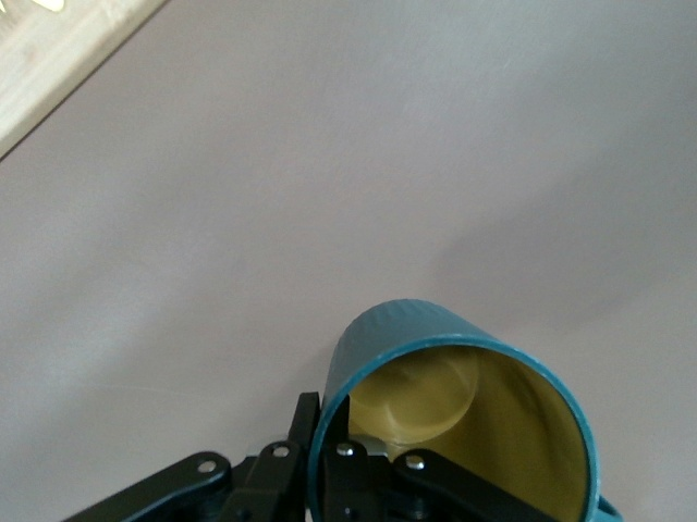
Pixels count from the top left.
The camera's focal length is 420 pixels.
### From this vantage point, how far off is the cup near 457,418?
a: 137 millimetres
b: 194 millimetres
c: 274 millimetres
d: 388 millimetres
b

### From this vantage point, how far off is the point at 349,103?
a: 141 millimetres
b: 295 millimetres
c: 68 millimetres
b

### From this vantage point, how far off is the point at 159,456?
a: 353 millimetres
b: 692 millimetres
a

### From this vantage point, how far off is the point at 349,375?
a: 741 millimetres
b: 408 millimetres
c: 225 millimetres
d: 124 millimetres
d

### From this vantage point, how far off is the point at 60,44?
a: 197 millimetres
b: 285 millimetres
b

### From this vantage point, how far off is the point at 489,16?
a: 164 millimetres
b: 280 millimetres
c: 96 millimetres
b

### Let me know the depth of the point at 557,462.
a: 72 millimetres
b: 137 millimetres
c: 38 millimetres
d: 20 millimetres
b

